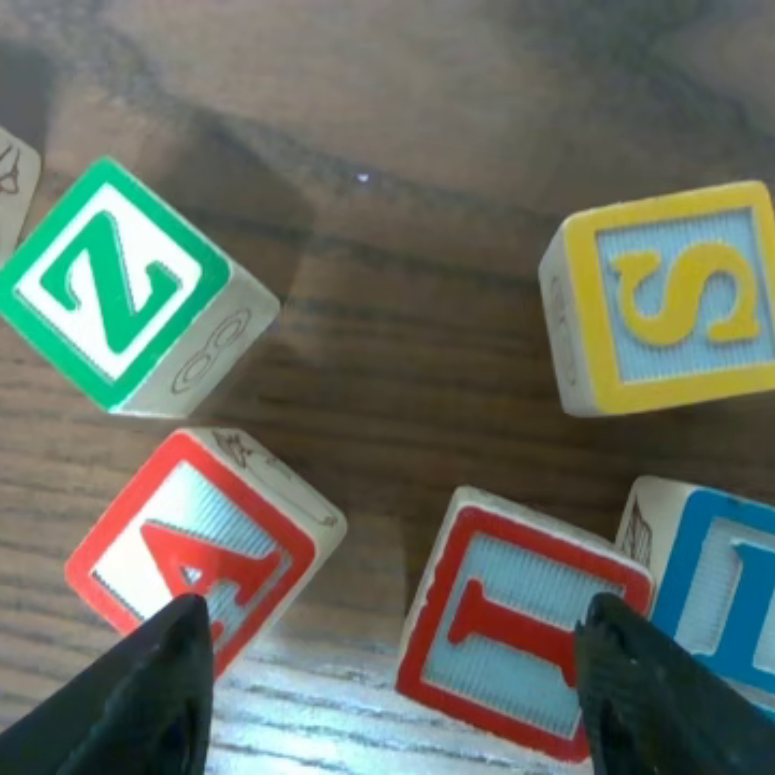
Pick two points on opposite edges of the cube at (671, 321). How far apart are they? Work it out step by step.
Physical size ≈ 3.0 cm
Edge pixels: (650, 200), (686, 404)
Size in the image = sqrt((686 - 650)^2 + (404 - 200)^2) = 207 px
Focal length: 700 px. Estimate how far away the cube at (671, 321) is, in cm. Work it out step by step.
Depth = focal length * physical size / size in the image = 700 * 3.0 / 207 = 10.1 cm
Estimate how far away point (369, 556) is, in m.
0.130
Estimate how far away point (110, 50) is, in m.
0.141
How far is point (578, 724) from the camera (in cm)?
8.9
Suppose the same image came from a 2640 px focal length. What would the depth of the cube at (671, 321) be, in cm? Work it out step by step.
Depth = focal length * physical size / size in the image = 2640 * 3.0 / 207 = 38.3 cm
